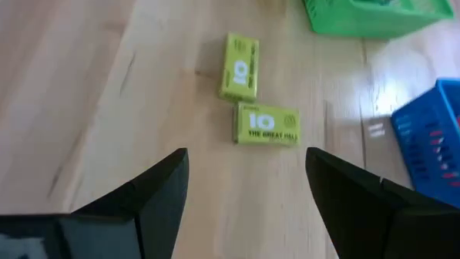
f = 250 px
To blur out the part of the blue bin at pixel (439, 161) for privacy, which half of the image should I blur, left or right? Right
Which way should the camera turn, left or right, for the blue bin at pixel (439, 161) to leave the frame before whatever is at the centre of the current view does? Left
